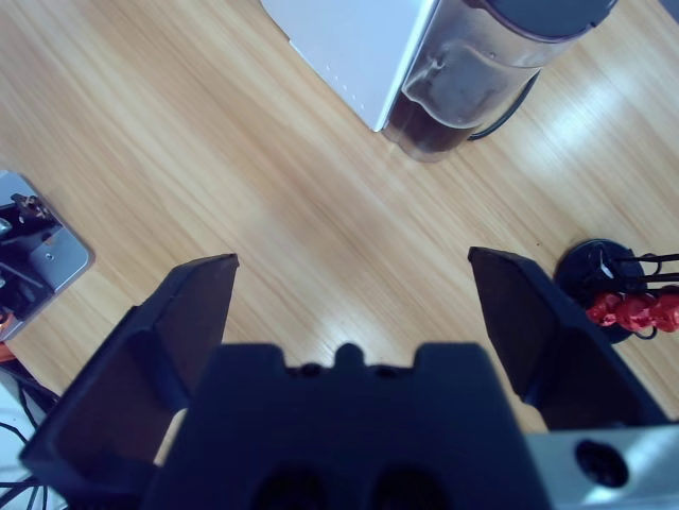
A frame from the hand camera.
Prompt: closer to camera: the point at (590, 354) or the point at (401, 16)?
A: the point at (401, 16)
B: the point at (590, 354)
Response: B

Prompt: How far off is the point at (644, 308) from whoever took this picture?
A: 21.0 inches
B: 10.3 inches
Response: B

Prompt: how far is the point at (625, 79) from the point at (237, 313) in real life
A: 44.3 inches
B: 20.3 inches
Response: B

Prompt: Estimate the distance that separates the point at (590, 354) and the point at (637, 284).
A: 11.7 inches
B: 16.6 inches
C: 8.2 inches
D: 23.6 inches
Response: A

